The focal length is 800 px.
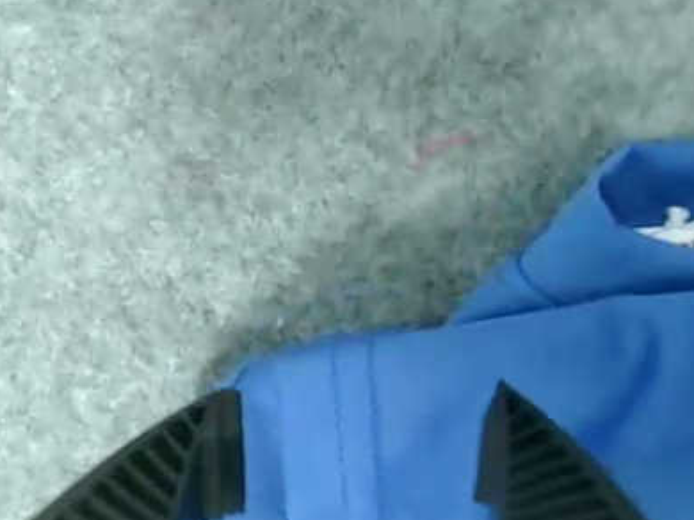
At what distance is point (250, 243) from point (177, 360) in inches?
1.31

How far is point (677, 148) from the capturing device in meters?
0.17

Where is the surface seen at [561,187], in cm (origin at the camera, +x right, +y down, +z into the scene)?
(4.5, -1.5, 17.5)

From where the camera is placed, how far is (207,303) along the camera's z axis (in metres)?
0.18

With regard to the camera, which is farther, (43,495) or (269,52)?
(43,495)

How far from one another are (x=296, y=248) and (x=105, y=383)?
5.6cm

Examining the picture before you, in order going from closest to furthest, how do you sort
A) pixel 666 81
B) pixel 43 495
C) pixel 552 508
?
pixel 552 508 → pixel 666 81 → pixel 43 495

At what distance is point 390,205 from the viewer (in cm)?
17.7

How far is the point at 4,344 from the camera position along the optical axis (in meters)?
0.19

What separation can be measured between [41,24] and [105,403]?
0.09 metres

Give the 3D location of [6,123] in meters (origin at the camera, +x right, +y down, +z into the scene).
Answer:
(-0.076, -0.031, 0.177)

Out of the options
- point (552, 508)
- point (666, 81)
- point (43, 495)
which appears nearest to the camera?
point (552, 508)

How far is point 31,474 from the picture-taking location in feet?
0.63

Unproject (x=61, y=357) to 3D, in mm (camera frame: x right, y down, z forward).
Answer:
(-68, 23, 186)

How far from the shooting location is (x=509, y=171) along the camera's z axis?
17.5 centimetres

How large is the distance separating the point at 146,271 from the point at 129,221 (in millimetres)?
12

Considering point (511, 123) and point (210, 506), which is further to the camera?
point (511, 123)

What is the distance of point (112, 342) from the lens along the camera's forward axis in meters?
0.18

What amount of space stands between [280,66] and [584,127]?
0.07 meters

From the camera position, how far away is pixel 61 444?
7.47 inches

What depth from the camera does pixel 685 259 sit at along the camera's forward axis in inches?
6.16

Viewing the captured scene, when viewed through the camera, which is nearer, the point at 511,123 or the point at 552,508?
the point at 552,508
